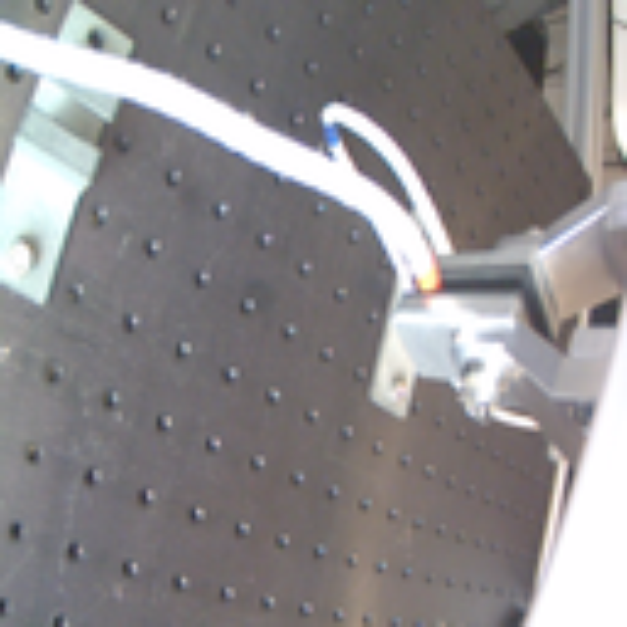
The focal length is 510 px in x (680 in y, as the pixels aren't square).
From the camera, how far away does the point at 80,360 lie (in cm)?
19.1

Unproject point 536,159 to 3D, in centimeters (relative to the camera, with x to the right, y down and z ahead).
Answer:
(19.4, -9.8, 40.5)

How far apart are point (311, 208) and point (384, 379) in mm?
85

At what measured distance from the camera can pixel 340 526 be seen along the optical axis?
27.4 centimetres

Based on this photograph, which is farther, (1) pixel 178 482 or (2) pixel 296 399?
(2) pixel 296 399

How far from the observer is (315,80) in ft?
0.85

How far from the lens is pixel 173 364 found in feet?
0.70

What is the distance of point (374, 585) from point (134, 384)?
0.17 m

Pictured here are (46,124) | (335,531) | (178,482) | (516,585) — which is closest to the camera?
(46,124)

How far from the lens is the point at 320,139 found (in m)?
0.26

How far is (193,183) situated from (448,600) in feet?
0.90

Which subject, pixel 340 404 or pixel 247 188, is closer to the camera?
pixel 247 188

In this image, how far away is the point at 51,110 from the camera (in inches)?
7.00

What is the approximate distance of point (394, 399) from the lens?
29.3cm

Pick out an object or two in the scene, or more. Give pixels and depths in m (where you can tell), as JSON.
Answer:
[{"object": "fixture", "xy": [399, 369], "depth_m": 0.296}, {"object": "cable", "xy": [247, 134]}]

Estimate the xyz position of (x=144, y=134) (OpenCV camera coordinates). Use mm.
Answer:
(-69, -56, 205)

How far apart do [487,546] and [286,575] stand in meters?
0.19

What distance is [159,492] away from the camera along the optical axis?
0.691 ft
